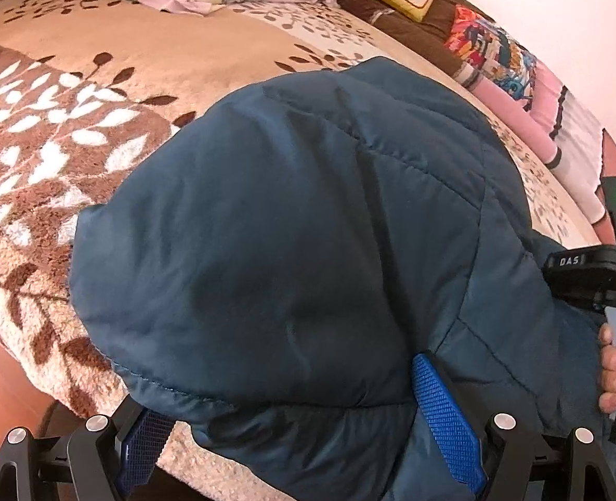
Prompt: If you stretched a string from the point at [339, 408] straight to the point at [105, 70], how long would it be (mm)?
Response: 309 millimetres

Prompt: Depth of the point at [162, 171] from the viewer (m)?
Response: 0.085 metres

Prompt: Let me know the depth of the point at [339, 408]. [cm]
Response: 9.3 centimetres

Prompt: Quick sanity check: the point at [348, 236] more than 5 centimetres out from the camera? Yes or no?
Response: yes

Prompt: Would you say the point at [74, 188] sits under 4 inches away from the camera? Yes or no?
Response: no

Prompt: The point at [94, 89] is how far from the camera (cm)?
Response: 19.0 centimetres

